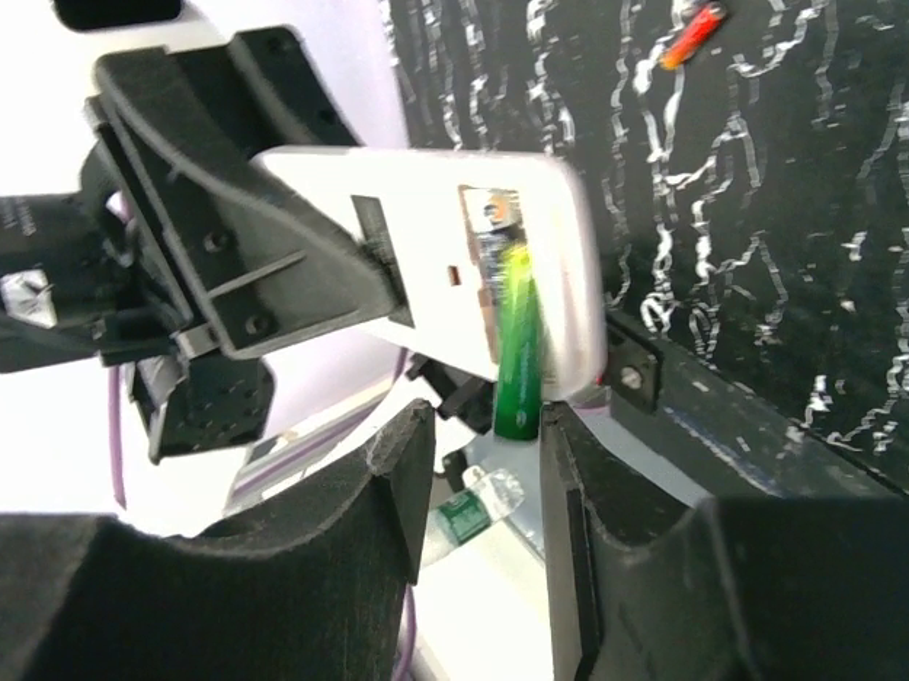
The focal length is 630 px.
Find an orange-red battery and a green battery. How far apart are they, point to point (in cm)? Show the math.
Orange-red battery: pixel (706, 22), depth ≈ 32.2 cm
Green battery: pixel (517, 389), depth ≈ 13.5 cm
Gap in the image plane ≈ 19.9 cm
Depth gap = 32.2 − 13.5 = 18.7 cm
Distance = √(gap in the image plane² + depth gap²) = √(19.9² + 18.7²) = 27.3 cm
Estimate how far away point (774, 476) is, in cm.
44.2
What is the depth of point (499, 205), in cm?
12.7
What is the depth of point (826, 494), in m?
0.407
